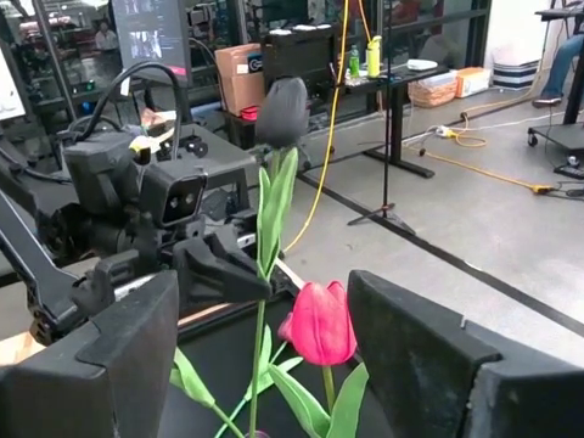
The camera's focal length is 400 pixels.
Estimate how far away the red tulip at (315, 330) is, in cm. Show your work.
Actual size ≈ 4.4 cm
Edges: (306, 284), (323, 365)
Size in the image = √((323 − 306)² + (365 − 284)²) = 83 px
Depth = focal length × actual size / size in the image = 400 × 4.4 / 83 = 21.2 cm
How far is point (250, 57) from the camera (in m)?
2.225
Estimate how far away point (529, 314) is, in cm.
169.8
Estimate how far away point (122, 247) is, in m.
0.352
